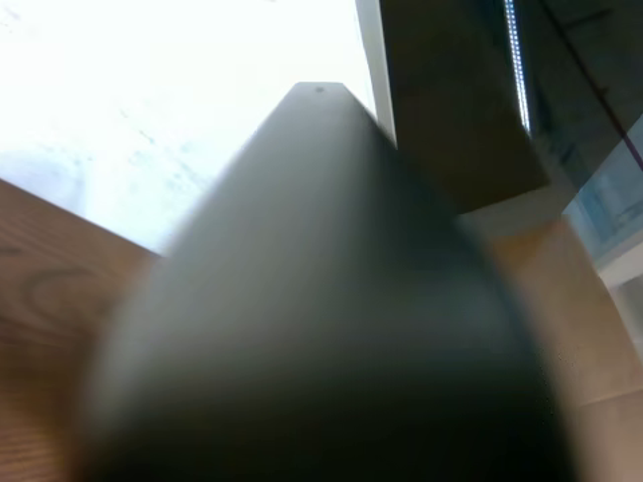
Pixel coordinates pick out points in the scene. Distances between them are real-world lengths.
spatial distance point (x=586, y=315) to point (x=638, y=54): 289 centimetres
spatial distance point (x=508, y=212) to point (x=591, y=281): 29 centimetres
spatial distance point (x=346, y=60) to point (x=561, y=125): 387 centimetres
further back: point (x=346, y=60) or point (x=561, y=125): Point (x=561, y=125)
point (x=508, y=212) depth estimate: 122 centimetres
